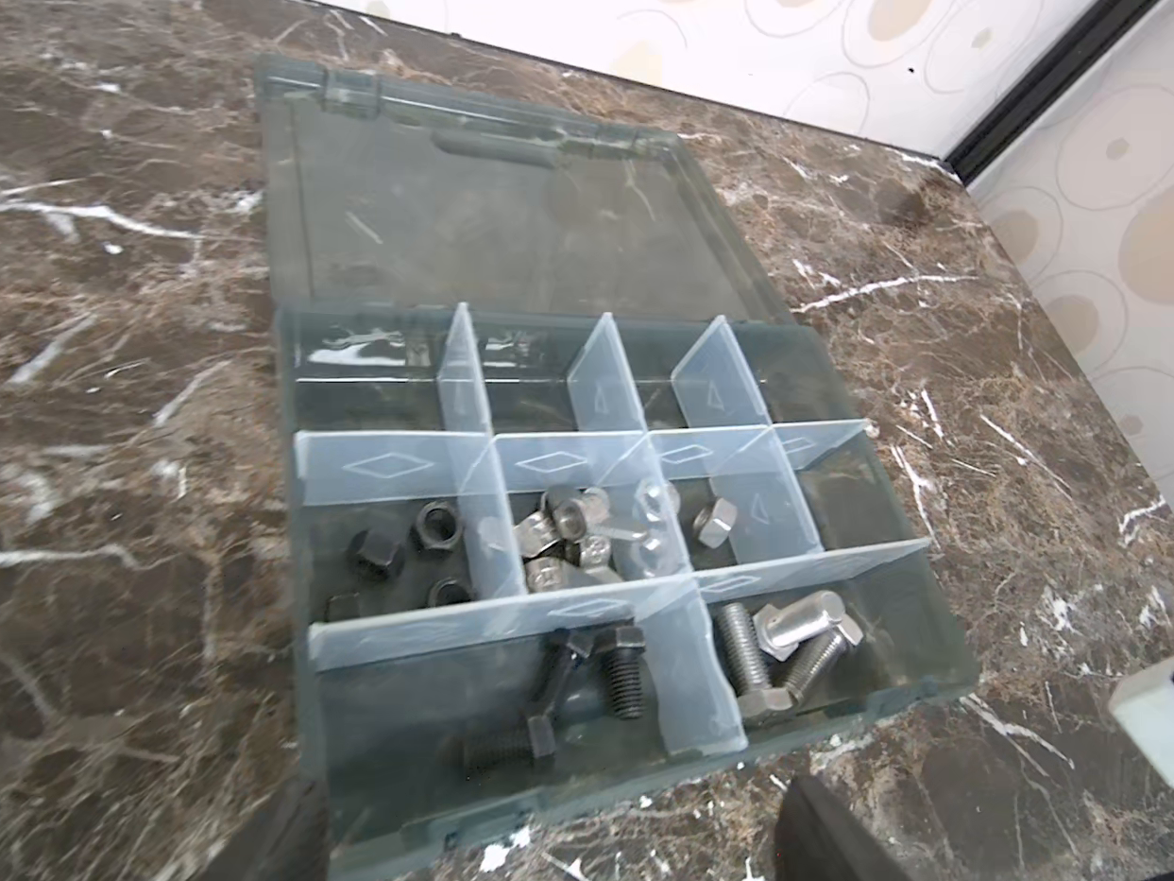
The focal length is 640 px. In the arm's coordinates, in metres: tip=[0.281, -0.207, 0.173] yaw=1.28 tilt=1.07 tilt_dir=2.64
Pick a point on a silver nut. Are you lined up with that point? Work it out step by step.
Silver nut: at (717, 516)
Going straight down, the gripper lands at: (399, 855)
Error right in the picture ≈ 0.145 m
Error up in the picture ≈ 0.136 m
Picture right, in the arm's axes = (cos(yaw), sin(yaw)) = (cos(1.28), sin(1.28)) = (0.287, 0.958)
Picture up, in the arm's axes = (-sin(yaw), cos(yaw)) = (-0.958, 0.287)
Move = error right · picture right + error up · picture up = 0.145 · (0.287, 0.958) + 0.136 · (-0.958, 0.287) = (-0.089, 0.178) m
New position = tip + move = (0.281, -0.207) + (-0.089, 0.178) = (0.192, -0.029) m
Length of the move = √((-0.089)² + 0.178²) = 0.199 m
Lined up (within 0.02 m)? 0.199 ≥ 0.02, so no
